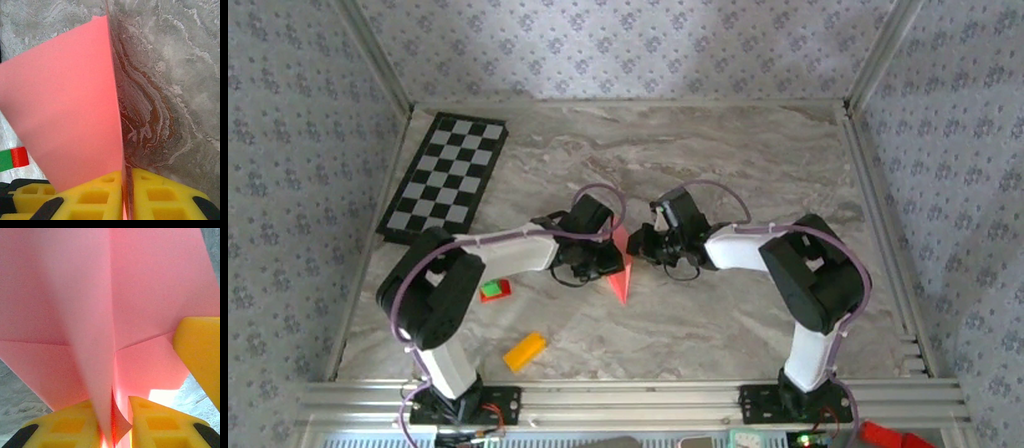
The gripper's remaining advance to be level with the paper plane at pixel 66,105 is 3 cm.
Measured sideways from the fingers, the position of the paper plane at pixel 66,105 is 4 cm to the left.
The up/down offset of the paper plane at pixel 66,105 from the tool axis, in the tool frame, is 3 cm up.
